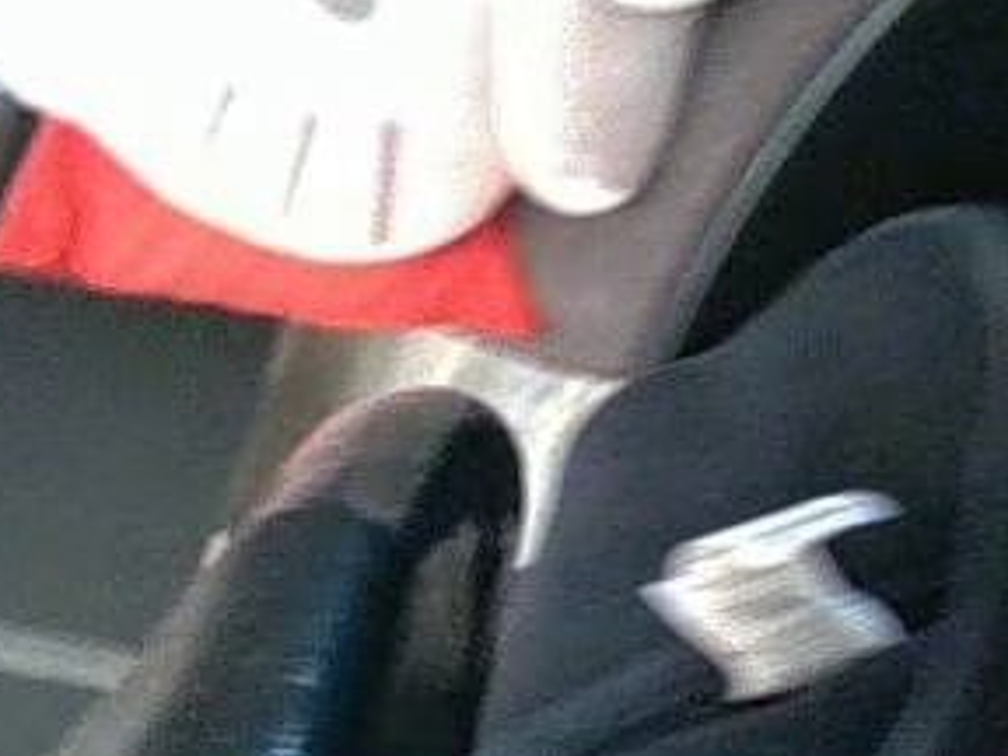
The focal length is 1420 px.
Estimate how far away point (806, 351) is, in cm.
24.9
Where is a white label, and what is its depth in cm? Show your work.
Position in the image: (757, 593)
Edges: (761, 521), (814, 680)
Span in the image = √((814 - 761)² + (680 - 521)²) = 168 px
True span ≈ 2.7 cm
Depth = focal length × true span / span in the image = 1420 × 2.7 / 168 = 22.8 cm
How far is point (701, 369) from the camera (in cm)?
26.5
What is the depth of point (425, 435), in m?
0.087
